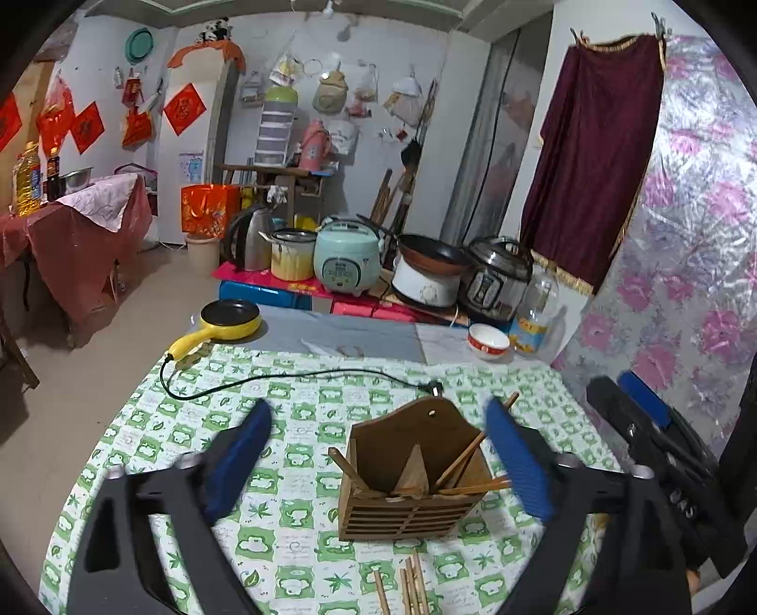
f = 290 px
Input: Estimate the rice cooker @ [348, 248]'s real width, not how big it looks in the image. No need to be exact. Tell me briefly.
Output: 20 centimeters wide.
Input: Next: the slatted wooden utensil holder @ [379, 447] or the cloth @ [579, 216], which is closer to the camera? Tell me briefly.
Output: the slatted wooden utensil holder
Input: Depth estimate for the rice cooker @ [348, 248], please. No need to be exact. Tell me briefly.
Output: It's 81 centimeters away.
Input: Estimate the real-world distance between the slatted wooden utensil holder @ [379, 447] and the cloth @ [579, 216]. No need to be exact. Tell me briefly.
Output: Estimated: 91 centimeters.
